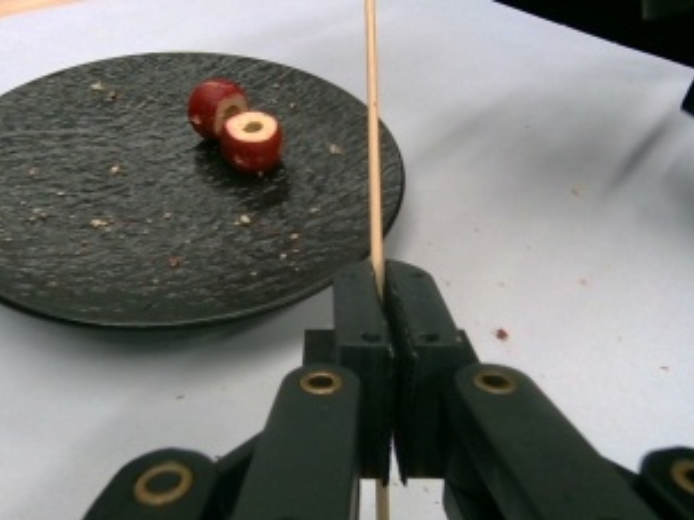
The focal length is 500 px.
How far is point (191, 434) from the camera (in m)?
0.164
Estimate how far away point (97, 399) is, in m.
0.169
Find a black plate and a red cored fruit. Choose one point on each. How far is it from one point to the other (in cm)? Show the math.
Black plate: at (97, 221), depth ≈ 21.2 cm
Red cored fruit: at (218, 97), depth ≈ 24.5 cm
Offset in the image plane ≈ 7.9 cm
Depth offset = 24.5 − 21.2 = 3.3 cm
Total distance = √(offset in the image plane² + depth offset²) = √(7.9² + 3.3²) = 8.6 cm
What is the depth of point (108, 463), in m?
0.155
